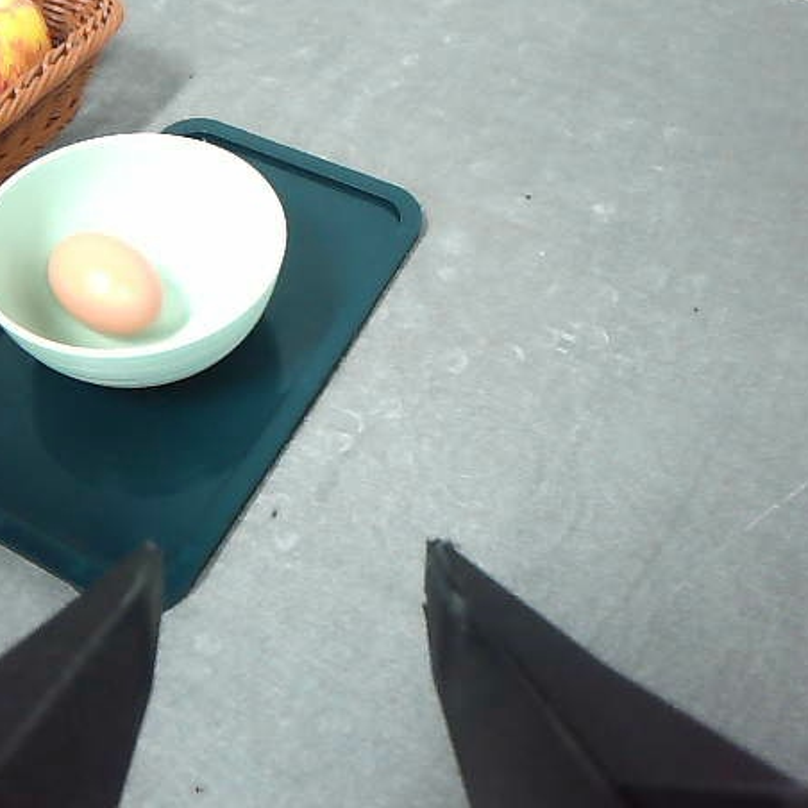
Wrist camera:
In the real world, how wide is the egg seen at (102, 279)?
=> Approx. 5.5 centimetres.
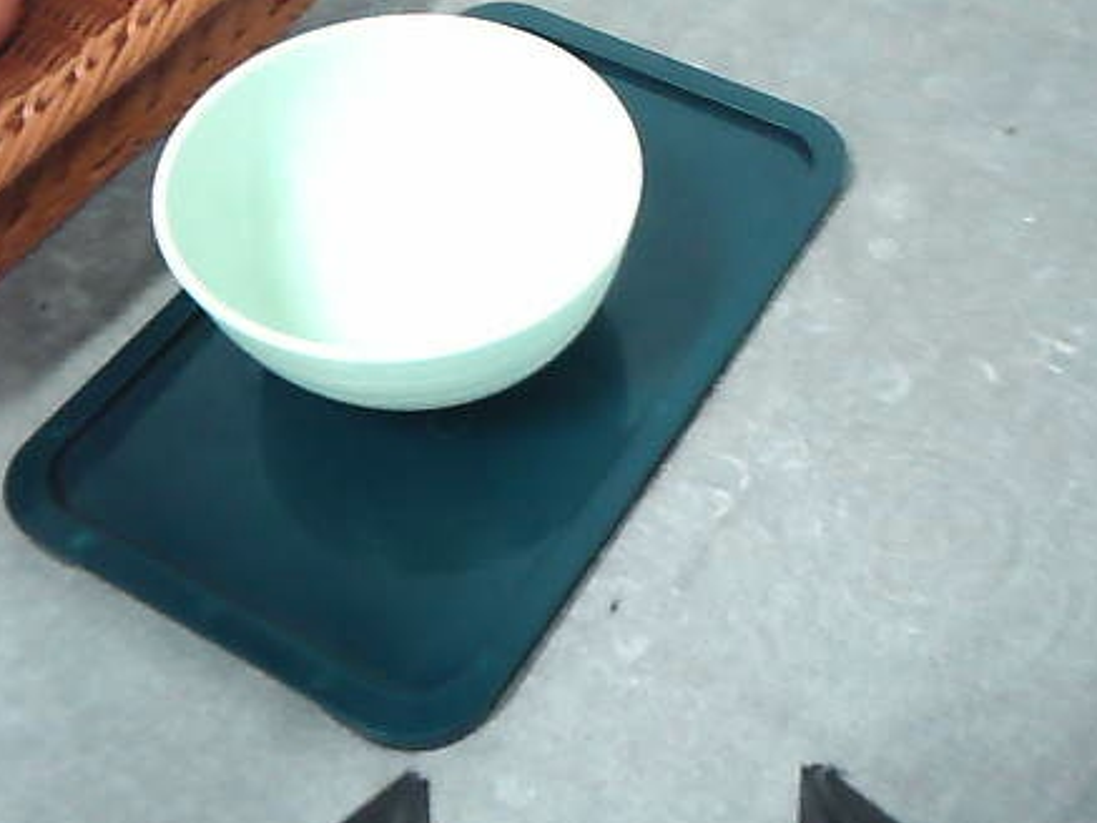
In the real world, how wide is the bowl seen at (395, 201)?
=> Approx. 13.1 centimetres.
